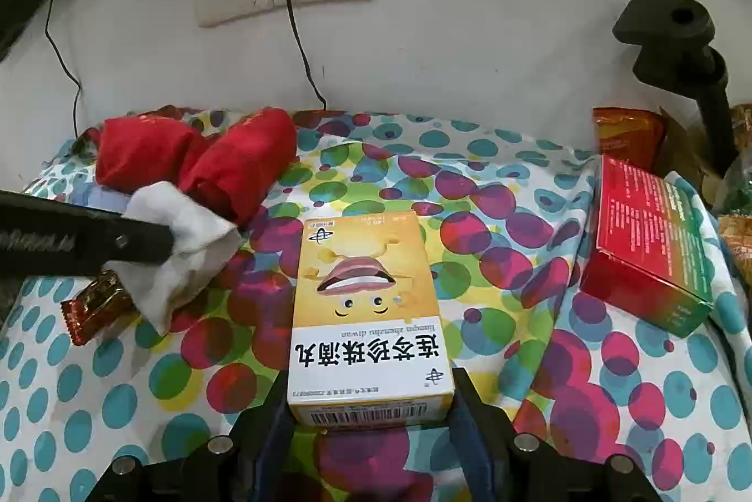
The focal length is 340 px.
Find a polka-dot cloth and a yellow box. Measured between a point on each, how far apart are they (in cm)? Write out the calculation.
Polka-dot cloth: pixel (94, 414), depth ≈ 12.2 cm
Yellow box: pixel (366, 314), depth ≈ 11.3 cm
Gap in the image plane ≈ 14.8 cm
Depth gap = 12.2 − 11.3 = 0.9 cm
Total distance = √(gap in the image plane² + depth gap²) = √(14.8² + 0.9²) = 14.8 cm
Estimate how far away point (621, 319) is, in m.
0.135
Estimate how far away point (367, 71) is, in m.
0.246
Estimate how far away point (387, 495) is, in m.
0.100
